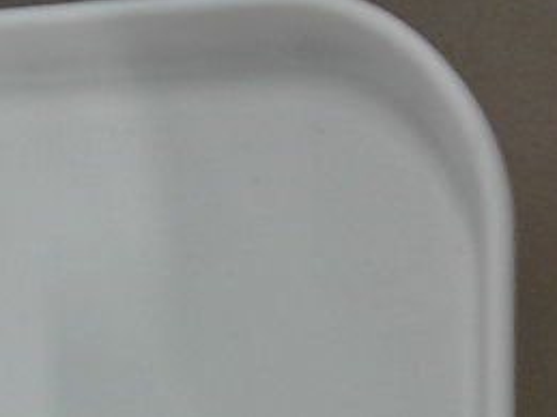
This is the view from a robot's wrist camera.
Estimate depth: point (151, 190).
The camera is 0.207 meters from point (151, 190).
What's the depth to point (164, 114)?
Looks like 0.207 meters.
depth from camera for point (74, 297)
0.212 meters from the camera.
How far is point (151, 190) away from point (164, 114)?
About 0.015 meters apart.
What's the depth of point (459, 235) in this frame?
About 0.191 meters.
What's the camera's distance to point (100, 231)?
I'd estimate 0.210 meters.
